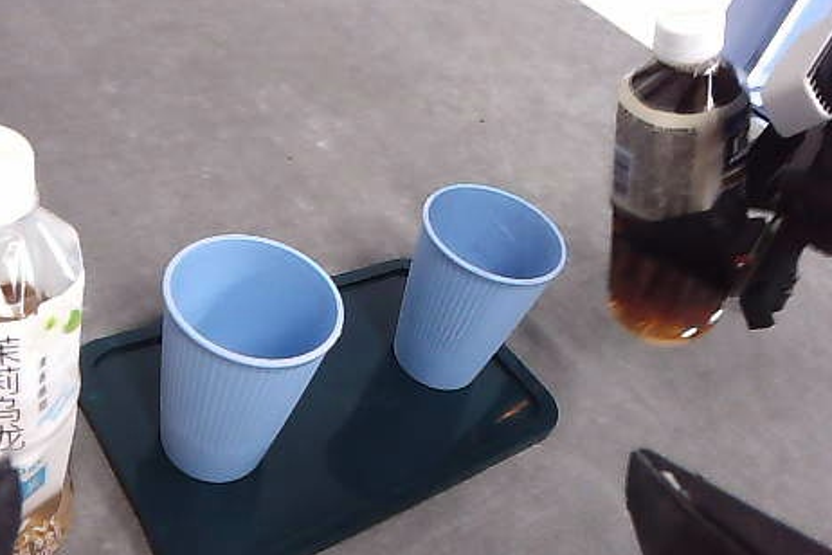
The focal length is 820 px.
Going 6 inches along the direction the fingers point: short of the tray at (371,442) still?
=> yes
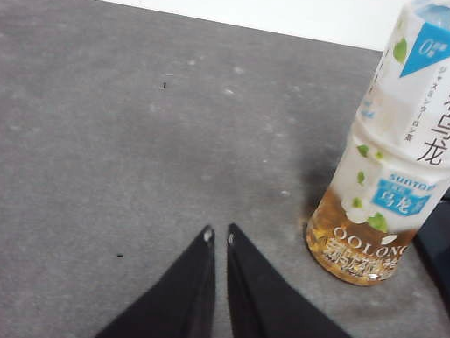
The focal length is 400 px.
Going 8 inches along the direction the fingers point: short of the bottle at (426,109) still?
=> no
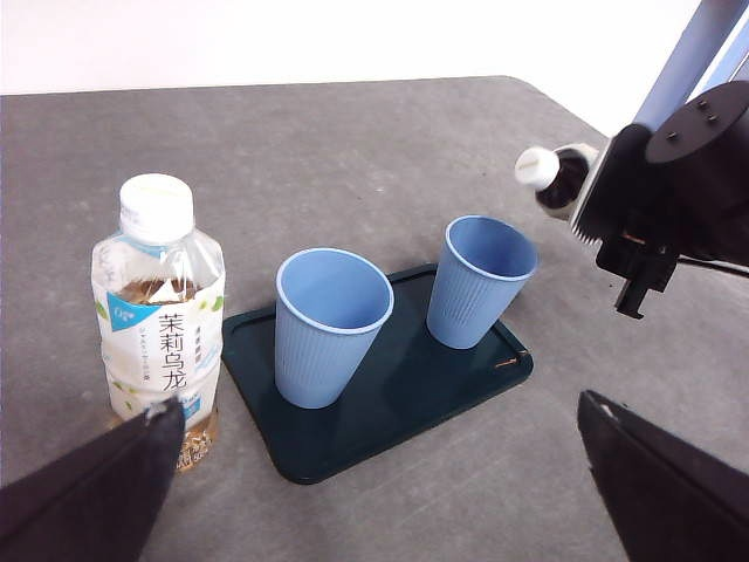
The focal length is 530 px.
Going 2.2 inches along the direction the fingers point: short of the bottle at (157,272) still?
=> yes
